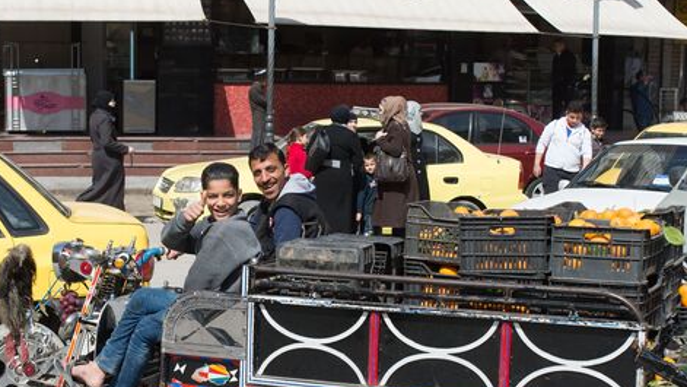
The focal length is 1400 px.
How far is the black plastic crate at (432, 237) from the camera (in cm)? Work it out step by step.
Edges: (434, 201), (434, 265)
Real size ≈ 30.5 cm
Size in pixels = 265 - 201 = 64 px
Depth = focal length · real size / size in pixels = 1400 · 30.5 / 64 = 667.2 cm
